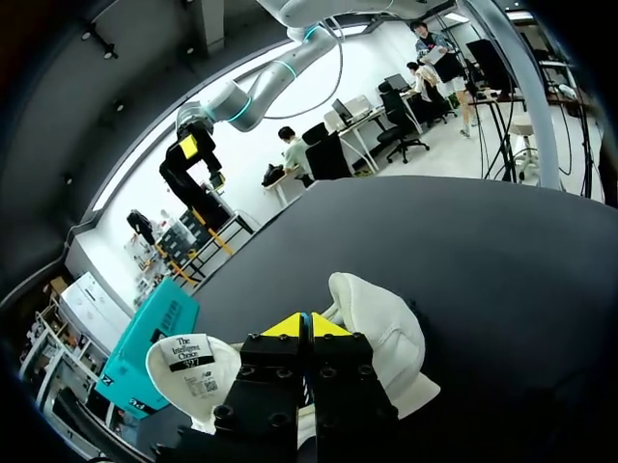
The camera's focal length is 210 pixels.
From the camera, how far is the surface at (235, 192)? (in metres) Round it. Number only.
2.8

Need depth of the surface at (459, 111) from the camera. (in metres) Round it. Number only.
2.7

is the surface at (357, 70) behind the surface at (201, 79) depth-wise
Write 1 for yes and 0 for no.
1

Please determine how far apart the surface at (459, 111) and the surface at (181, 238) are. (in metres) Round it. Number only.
5.5

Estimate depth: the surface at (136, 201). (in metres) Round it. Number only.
2.4

